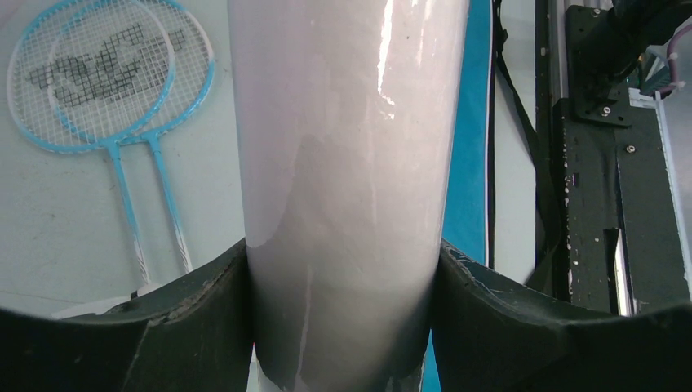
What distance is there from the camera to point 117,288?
1.109 ft

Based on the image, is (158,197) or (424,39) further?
(158,197)

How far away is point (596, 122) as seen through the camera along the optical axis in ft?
1.39

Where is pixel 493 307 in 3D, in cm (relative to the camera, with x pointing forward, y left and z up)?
(7.5, -3.1, -2.3)

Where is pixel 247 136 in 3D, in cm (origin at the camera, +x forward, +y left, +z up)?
(9.1, 2.6, 1.6)

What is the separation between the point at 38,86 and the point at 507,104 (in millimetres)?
573

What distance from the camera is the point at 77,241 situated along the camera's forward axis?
0.35m

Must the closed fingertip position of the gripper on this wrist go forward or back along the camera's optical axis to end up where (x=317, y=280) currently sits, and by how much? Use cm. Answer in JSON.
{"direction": "back", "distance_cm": 5.8}

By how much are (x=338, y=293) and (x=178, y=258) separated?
0.31 meters

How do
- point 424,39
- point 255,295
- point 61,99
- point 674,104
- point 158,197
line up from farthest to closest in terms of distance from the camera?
1. point 674,104
2. point 61,99
3. point 158,197
4. point 255,295
5. point 424,39

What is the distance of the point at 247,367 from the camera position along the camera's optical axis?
0.12 meters

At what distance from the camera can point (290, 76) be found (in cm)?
7.9

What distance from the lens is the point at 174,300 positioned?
79 millimetres

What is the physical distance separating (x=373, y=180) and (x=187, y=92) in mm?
413

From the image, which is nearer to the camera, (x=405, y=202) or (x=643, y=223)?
(x=405, y=202)

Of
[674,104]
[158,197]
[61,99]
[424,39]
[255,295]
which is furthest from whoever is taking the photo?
[674,104]

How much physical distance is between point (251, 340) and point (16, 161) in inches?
17.11

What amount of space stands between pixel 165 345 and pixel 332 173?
4.8 cm

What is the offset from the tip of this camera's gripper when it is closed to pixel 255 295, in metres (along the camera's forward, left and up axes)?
(-0.041, 0.027, -0.012)

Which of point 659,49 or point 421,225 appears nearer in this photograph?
point 421,225

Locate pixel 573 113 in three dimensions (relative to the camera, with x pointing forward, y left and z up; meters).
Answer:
(0.431, -0.279, 0.104)

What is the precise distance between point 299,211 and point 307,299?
2.5 centimetres

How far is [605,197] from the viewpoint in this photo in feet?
1.29

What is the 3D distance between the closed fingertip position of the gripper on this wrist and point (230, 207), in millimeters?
257

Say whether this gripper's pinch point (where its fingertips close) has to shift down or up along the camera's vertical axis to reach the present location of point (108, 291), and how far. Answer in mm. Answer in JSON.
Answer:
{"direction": "down", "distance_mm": 73}

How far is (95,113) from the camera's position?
0.41 meters

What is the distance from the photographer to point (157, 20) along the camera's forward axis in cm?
44.6
